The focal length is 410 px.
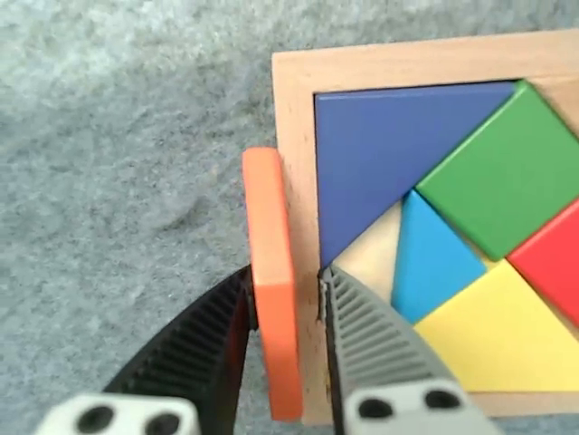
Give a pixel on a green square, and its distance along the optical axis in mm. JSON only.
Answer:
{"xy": [498, 173], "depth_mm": 105}

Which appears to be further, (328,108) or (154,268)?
(154,268)

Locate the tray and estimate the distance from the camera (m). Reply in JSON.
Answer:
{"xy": [294, 109], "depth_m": 0.104}

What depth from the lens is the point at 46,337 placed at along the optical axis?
13.8 cm

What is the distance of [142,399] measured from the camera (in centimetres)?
7.5

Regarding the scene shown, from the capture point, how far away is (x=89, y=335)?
0.137m

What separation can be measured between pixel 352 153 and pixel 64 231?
0.087 metres

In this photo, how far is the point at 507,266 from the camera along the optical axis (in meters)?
0.114

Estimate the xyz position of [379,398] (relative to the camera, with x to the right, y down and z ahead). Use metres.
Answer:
(0.017, 0.034, 0.076)

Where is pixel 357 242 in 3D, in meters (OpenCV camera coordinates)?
(0.020, 0.007, 0.121)

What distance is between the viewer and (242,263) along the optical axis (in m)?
0.126

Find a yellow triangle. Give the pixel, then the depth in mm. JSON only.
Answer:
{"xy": [498, 327], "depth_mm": 122}

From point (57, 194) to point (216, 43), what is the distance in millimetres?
63

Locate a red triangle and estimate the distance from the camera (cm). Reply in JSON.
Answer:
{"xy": [552, 263], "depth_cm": 11.3}

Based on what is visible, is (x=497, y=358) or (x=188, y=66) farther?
(x=497, y=358)

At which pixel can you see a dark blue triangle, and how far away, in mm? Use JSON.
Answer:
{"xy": [380, 146], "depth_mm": 106}

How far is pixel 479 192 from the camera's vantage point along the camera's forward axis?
10.7cm

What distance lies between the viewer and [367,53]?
9.8 cm

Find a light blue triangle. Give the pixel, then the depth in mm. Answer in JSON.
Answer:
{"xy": [434, 258], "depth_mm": 114}

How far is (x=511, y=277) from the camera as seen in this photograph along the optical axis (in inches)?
4.53

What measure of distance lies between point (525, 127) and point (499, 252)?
3.4cm

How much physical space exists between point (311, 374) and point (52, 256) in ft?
0.292
